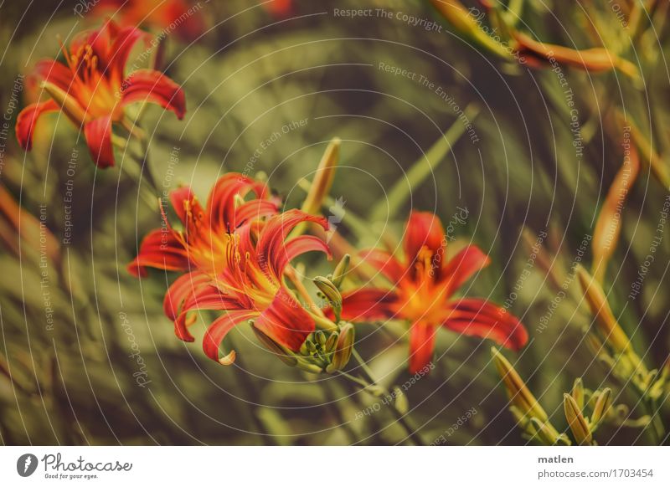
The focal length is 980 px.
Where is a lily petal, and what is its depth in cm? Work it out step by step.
Position in the image: (486, 322)
Endpoints: (449, 310), (528, 337)
Size in the image = √((528 - 449)² + (337 - 310)²) = 83 px
True size ≈ 5.2 cm
Depth = focal length × true size / size in the image = 980 × 5.2 / 83 = 61.4 cm
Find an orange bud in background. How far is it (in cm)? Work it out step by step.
Position in the image: (613, 214)
Endpoints: (596, 279), (633, 146)
Size in the image = √((633 - 596)² + (279 - 146)²) = 138 px
True size ≈ 8.7 cm
Depth = focal length × true size / size in the image = 980 × 8.7 / 138 = 61.8 cm
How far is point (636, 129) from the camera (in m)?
0.614
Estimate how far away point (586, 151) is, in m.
0.612
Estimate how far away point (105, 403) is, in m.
0.605
